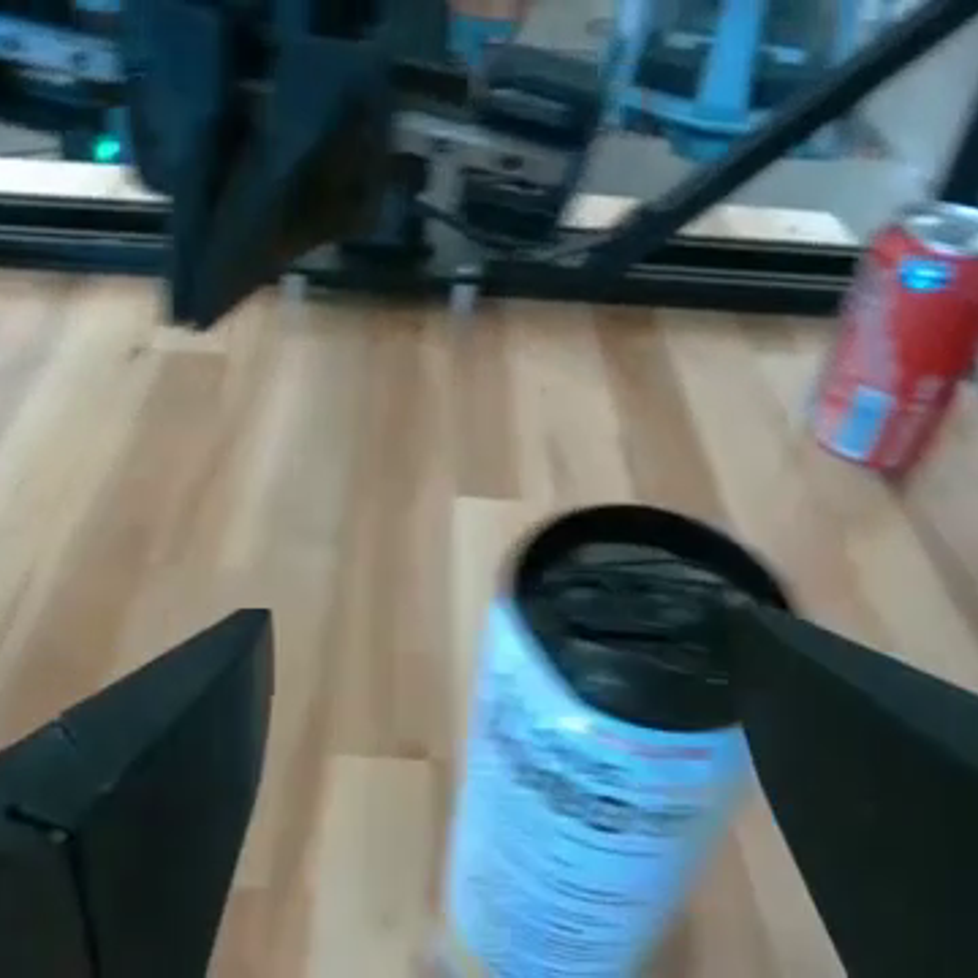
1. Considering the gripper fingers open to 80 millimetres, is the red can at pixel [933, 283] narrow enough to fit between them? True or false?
True.
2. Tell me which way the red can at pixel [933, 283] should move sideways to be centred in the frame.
left
